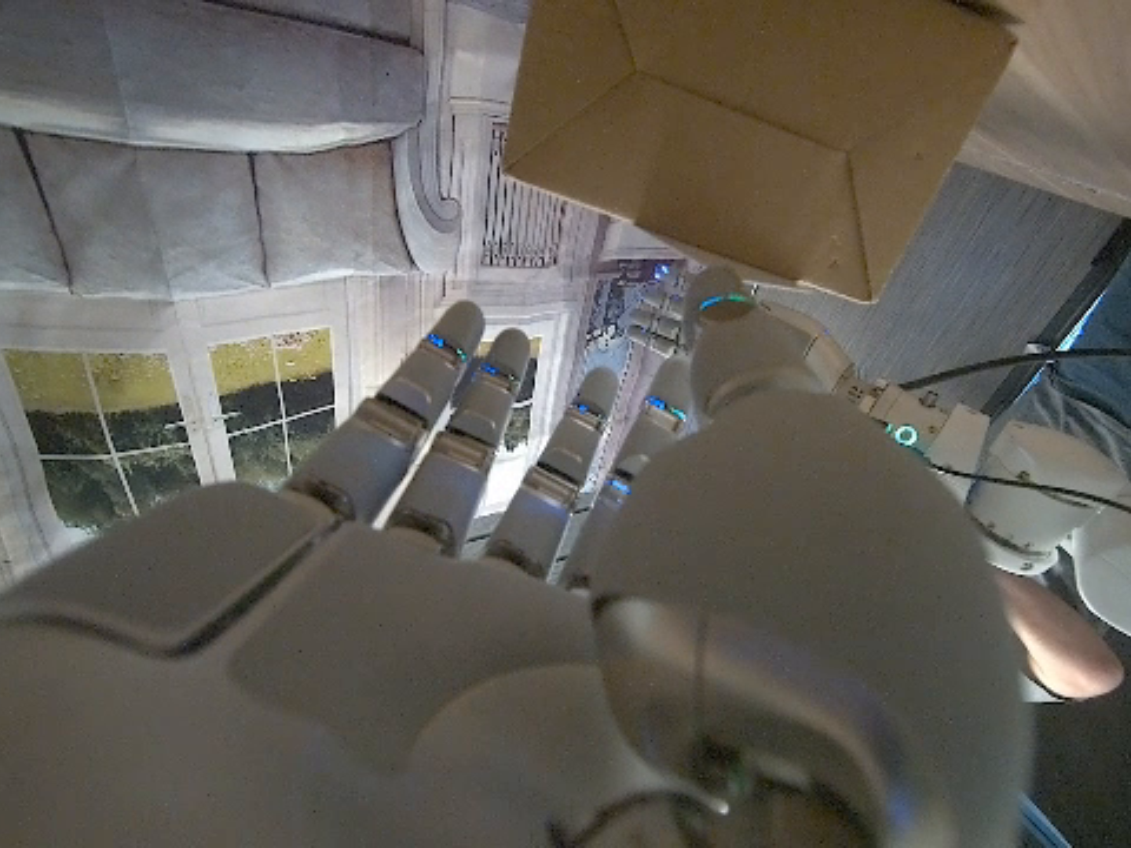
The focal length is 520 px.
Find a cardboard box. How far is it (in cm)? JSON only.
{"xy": [764, 123], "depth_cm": 17.3}
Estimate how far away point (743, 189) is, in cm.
18.2
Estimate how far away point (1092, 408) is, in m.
0.983
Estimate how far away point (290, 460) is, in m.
0.804
